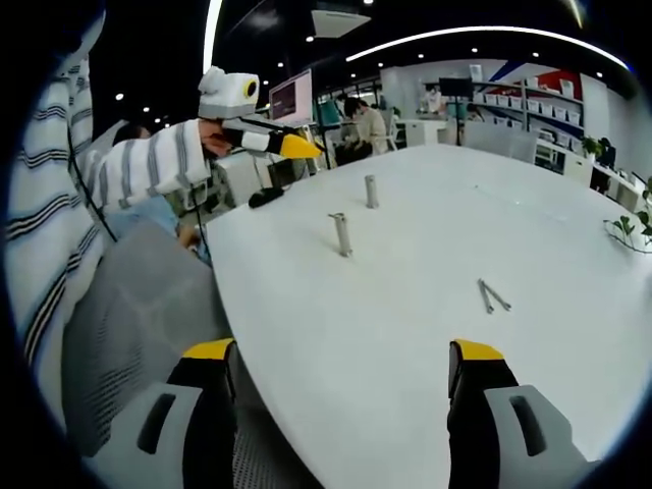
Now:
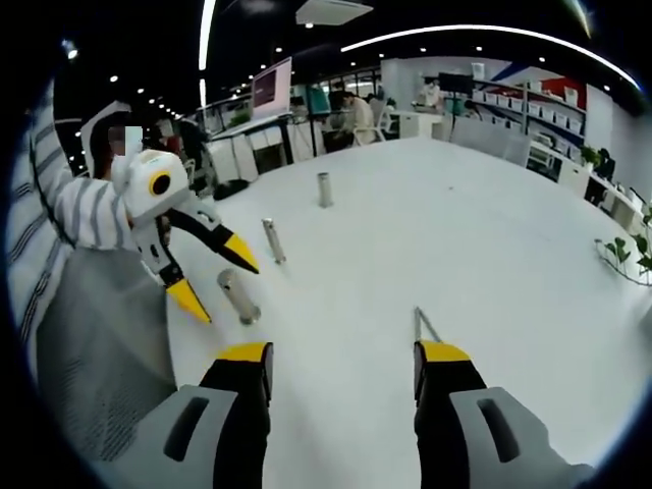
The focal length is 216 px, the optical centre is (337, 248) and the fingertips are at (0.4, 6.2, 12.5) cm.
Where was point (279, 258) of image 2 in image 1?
[346, 251]
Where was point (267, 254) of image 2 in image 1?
[330, 248]
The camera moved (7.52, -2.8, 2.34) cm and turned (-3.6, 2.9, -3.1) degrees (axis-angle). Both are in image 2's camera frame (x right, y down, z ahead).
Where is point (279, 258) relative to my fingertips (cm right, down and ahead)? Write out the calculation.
In image 1: (346, 251)
Lens distortion: small
Corrected for the turn = (346, 251) rotated by (3.6, -2.9, 3.1) degrees = (335, 238)
Parallax in x = 335 − 279 = 56 px
Pixels from centre = 335 − 337 = -2 px
Depth = (focal length × move right − pixels from centre × move ahead) ÷ parallax = (216 × 7.52 − (-2) × 2.34) ÷ 56 = (1624.32 − (-4.68)) ÷ 56 = 1629 ÷ 56 = 29.1 cm
Right of the camera = (x − centre x) × depth ÷ focal length = (279 − 337) × 29.1 ÷ 216 = -7.8 cm
Down from the camera = (y − centre y) × depth ÷ focal length = (258 − 248) × 29.1 ÷ 216 = 1.3 cm
Offset = (right, down, depth) − fingertips = (-7.8, 1.3, 29.1) − (0.4, 6.2, 12.5) = (-8.2, -4.9, 16.6) cm
Is that point where the fingertips would close? no
